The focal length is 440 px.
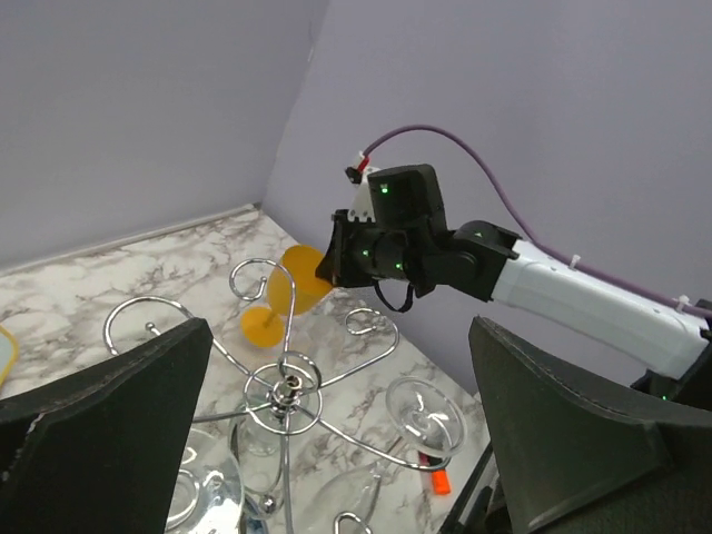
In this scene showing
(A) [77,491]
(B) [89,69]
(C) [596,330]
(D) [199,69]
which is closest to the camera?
(A) [77,491]

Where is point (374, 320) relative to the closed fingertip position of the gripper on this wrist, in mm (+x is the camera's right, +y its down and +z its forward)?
(37, 82, 764)

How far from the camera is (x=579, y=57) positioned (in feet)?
2.027

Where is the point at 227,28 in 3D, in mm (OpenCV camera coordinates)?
(-209, -386, 683)

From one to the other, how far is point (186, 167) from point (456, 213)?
51.3cm

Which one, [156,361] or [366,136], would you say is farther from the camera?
[366,136]

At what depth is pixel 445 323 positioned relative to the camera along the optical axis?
2.966 feet

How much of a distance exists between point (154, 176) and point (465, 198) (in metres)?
0.559

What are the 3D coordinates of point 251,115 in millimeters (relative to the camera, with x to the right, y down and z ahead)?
(-212, -310, 855)

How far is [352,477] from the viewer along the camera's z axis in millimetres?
635

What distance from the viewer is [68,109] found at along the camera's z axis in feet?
1.901

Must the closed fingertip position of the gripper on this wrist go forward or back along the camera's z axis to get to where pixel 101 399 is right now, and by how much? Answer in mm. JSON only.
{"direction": "back", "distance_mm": 63}

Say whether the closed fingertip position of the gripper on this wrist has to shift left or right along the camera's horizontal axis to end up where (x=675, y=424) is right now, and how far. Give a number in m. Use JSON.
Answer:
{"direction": "right", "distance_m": 0.049}

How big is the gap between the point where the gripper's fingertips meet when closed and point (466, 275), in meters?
0.303

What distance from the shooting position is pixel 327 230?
39.71 inches

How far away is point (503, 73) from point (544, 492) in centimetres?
71.6

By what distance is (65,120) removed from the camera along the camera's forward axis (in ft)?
1.918

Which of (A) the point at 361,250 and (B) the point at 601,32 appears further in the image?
(B) the point at 601,32

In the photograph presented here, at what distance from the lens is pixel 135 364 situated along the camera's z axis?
0.335ft

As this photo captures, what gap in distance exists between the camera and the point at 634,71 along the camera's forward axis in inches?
23.13

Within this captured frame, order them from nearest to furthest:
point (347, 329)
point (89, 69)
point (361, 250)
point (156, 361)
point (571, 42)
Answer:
point (156, 361) → point (361, 250) → point (89, 69) → point (571, 42) → point (347, 329)

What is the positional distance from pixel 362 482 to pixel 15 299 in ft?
1.866

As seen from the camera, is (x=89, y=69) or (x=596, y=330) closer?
(x=596, y=330)

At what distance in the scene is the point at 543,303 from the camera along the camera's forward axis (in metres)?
0.420

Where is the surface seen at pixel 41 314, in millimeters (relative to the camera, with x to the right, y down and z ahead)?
(-460, 60, 623)

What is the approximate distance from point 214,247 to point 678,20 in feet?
2.683

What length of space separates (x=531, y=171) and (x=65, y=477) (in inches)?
29.31
